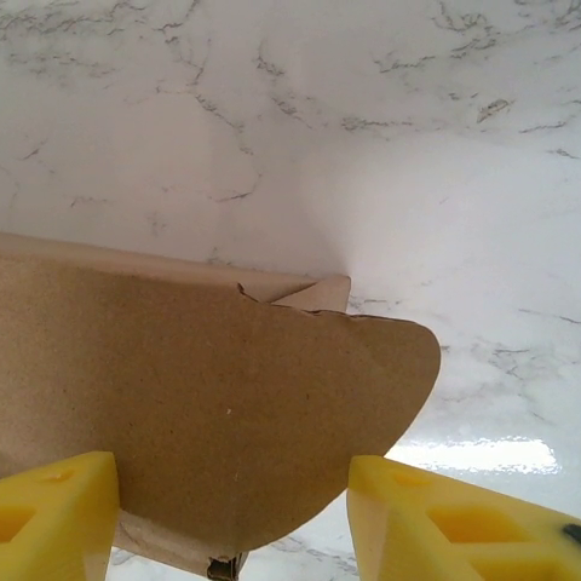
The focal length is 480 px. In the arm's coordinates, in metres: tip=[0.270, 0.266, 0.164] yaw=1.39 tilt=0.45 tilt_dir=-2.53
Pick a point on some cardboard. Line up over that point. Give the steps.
Cardboard: pixel (4, 354)
Where the gripper would land: (233, 478)
Gap right in the picture: about -0.058 m
Gap up in the picture: about 0.019 m
Picture right, in the arm's axes = (cos(yaw), sin(yaw)) = (cos(1.39), sin(1.39)) = (0.180, 0.984)
Picture up, in the arm's axes = (-sin(yaw), cos(yaw)) = (-0.984, 0.180)
Move = gap right * picture right + gap up * picture up = -0.058 * (0.180, 0.984) + 0.019 * (-0.984, 0.180) = (-0.029, -0.054) m
Target = tip + move = (0.270, 0.266) + (-0.029, -0.054) = (0.241, 0.212) m
Distance to move = sqrt((-0.029)^2 + (-0.054)^2) = 0.061 m
Lined up already (within 0.02 m)? 0.061 >= 0.02, so no
